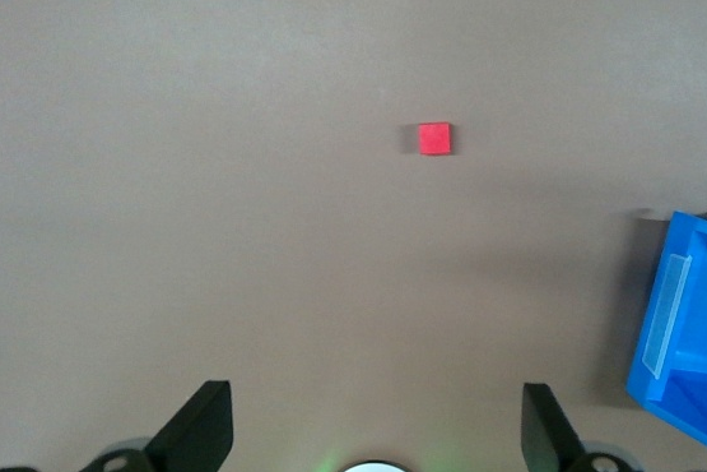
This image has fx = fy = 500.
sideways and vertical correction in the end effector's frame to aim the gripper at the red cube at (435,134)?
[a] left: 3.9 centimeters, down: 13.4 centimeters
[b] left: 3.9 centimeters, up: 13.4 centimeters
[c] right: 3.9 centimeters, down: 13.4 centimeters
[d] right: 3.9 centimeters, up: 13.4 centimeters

d

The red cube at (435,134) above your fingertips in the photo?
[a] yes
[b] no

a

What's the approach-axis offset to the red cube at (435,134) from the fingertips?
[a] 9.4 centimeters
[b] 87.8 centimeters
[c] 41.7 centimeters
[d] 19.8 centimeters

c

